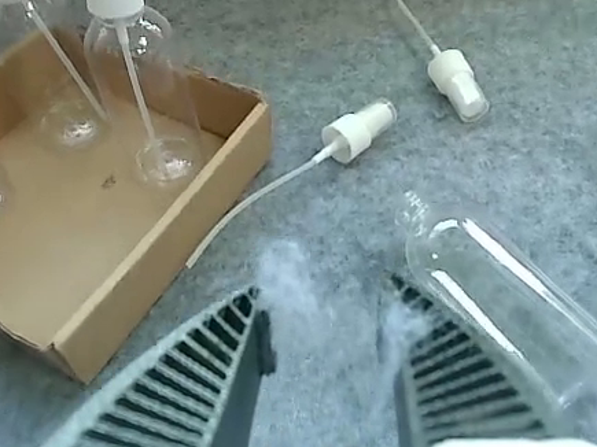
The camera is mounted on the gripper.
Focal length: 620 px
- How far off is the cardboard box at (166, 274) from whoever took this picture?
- around 27.7 cm
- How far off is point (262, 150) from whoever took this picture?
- around 30.9 cm
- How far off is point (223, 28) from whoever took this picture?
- around 39.0 cm
